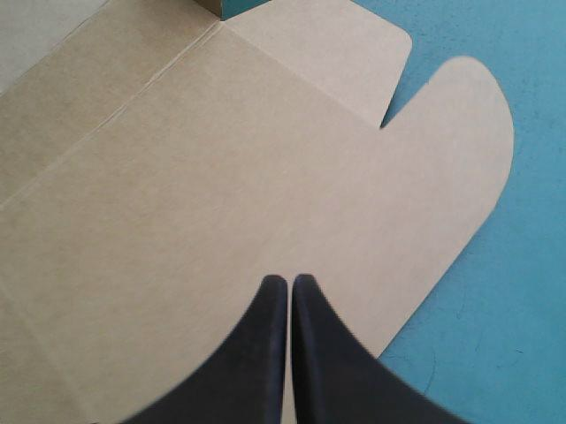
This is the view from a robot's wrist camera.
(1) Let me know the depth of the point at (136, 210).
Solution: I'd estimate 31.2 cm.
(2) The point at (470, 210): how much farther than the point at (138, 270)?
Solution: Around 5.1 cm, I think.
(3) Compute the depth of the point at (311, 325) in camera coordinates.
Solution: Maybe 9.1 cm.
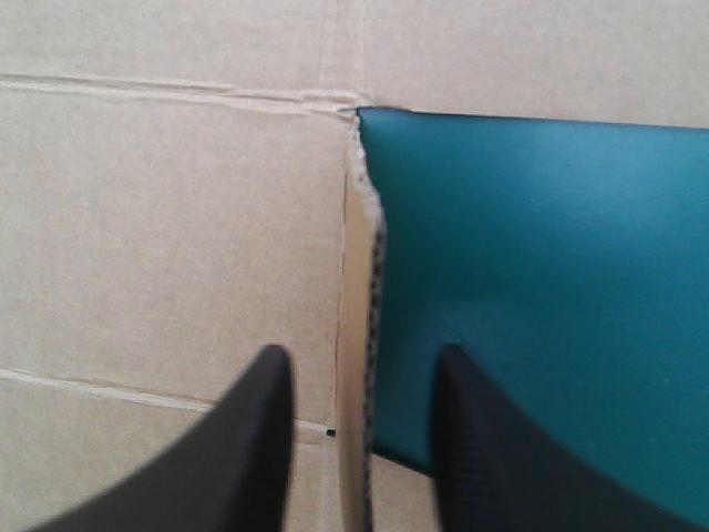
(4) Let me know the depth of the point at (593, 259).
Solution: I'd estimate 14.4 cm.
(5) Compute the depth of the point at (394, 305) in camera coordinates.
Solution: Maybe 15.5 cm.
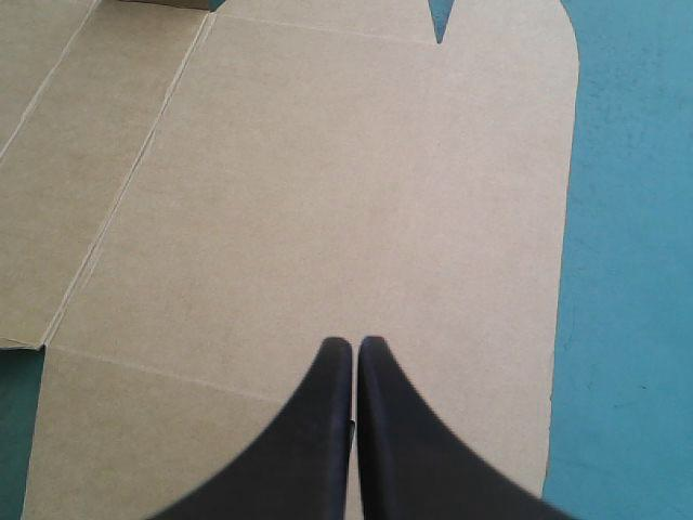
(6) Let me know the depth of the point at (25, 65).
Solution: I'd estimate 40.5 cm.
(7) Compute the depth of the point at (680, 18) in camera coordinates.
Solution: Maybe 40.9 cm.
